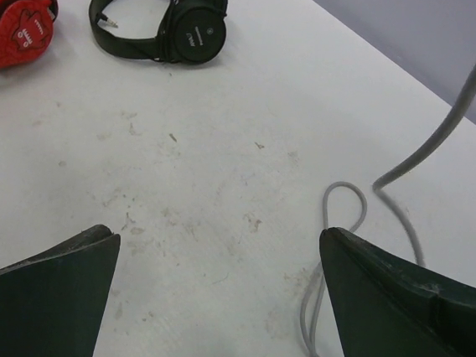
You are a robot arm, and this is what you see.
Suppose someone mistakenly exchanged the positions of the small black headphones at (189,40) and the red-and-black headset at (2,19). Would the red-and-black headset at (2,19) end up on the left or right of the small black headphones at (189,40) from this camera's view?
=> right
If a robot mixed up left and right and fetched what it thought was the left one of the red-and-black headset at (2,19) and the small black headphones at (189,40) in this image, which would it bring, the red-and-black headset at (2,19) or the small black headphones at (189,40)?
=> the small black headphones
